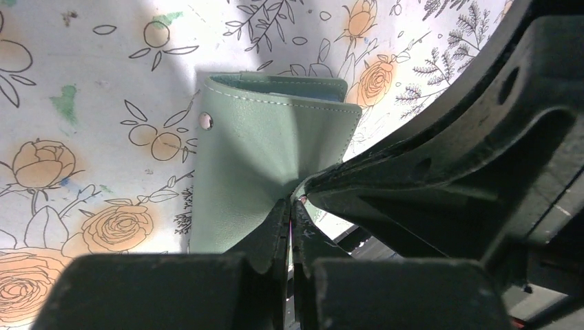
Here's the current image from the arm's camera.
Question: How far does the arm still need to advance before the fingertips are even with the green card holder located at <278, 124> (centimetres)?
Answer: Around 0.9 cm to go.

